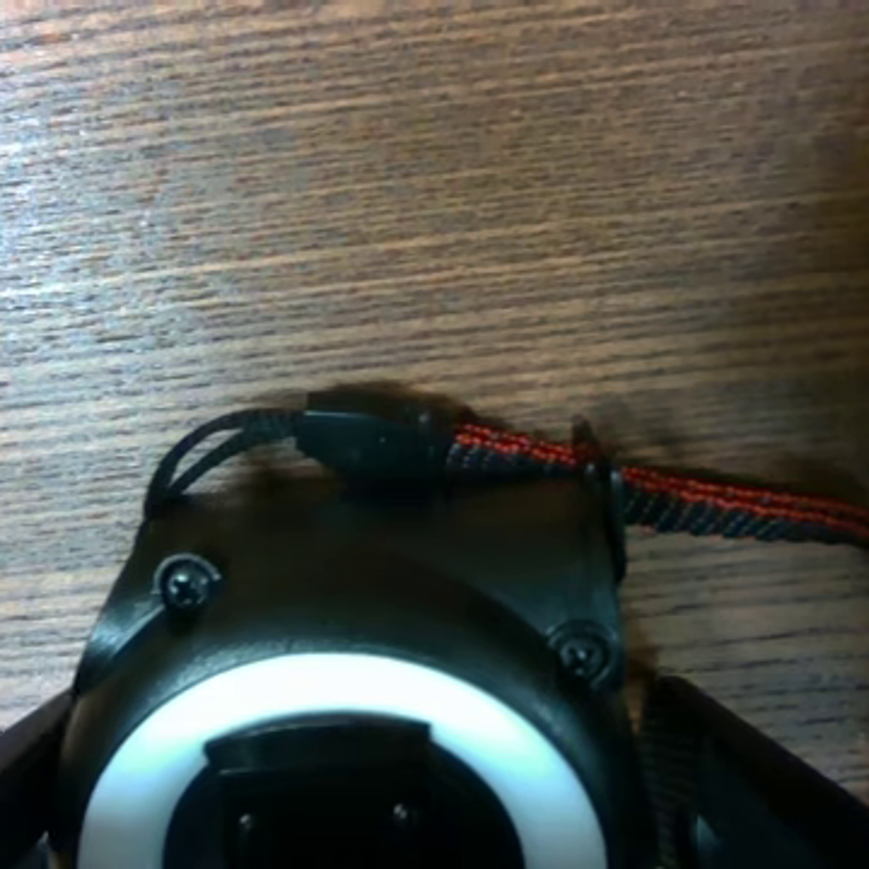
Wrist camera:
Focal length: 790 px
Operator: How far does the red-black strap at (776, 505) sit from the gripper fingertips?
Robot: 52 millimeters.
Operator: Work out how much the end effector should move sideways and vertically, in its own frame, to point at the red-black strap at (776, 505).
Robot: Right 45 millimeters, up 26 millimeters.
